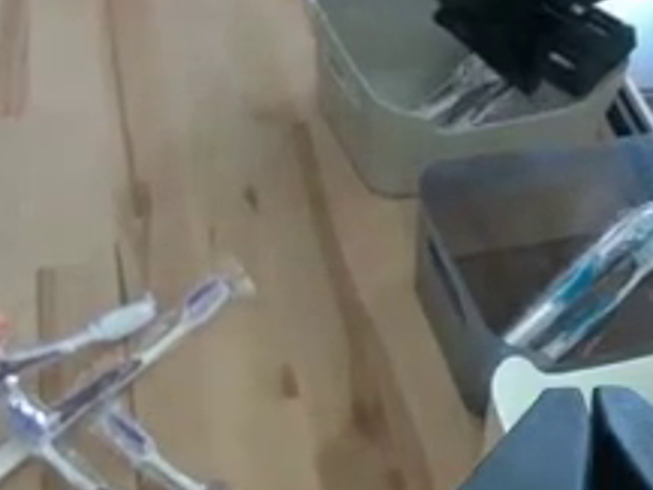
<question>Could you estimate how far the spot at pixel (543, 223) is from the camera, in cm?</question>
<answer>62.8</answer>
<question>Give the depth of the spot at pixel (209, 359) relative to the camera. Give it in cm.</question>
<answer>56.2</answer>
<question>What is the direct line distance between the spot at pixel (106, 443) and the spot at pixel (543, 223), in cm?</question>
<answer>29.5</answer>
<question>camera to the spot at pixel (281, 440) distance pls
Give it in cm.</question>
<answer>53.0</answer>
<question>Depth estimate for the spot at pixel (242, 124), please. Give it in cm.</question>
<answer>69.1</answer>
<question>quick check: the spot at pixel (308, 37) or the spot at pixel (338, 356) closer to cam?</question>
<answer>spot at pixel (338, 356)</answer>
